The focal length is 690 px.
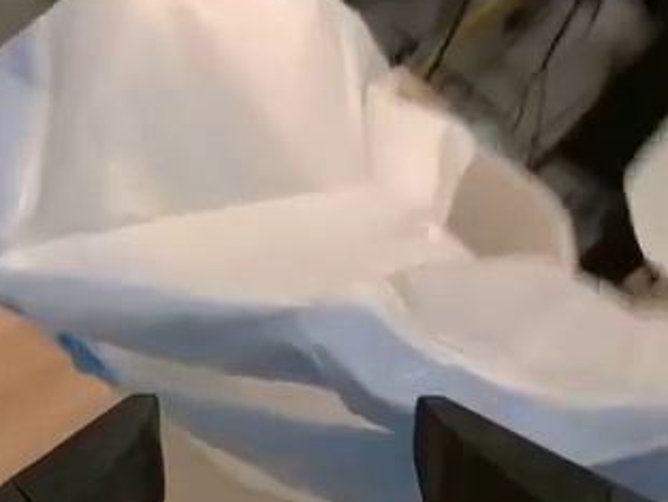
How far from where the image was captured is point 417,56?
2998 millimetres

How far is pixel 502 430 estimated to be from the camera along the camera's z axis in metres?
0.09

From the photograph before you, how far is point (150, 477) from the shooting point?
0.310 ft

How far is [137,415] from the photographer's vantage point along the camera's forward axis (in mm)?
92

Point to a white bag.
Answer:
(248,218)

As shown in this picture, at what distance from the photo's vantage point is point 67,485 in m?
0.07
